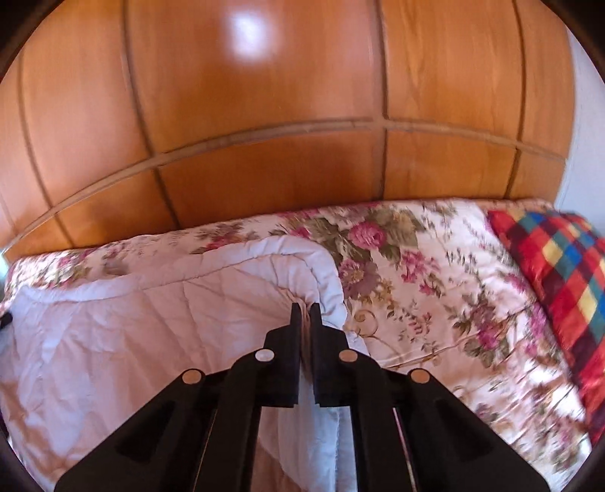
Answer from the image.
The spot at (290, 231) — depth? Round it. The spot at (290, 231) sits about 13 inches away.
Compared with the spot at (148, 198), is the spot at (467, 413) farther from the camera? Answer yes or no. no
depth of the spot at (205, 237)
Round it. It's 13 inches away.
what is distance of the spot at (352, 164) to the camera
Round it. About 14 inches from the camera.
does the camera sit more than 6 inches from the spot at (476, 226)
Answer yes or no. yes
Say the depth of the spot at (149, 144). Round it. 12 inches or so.
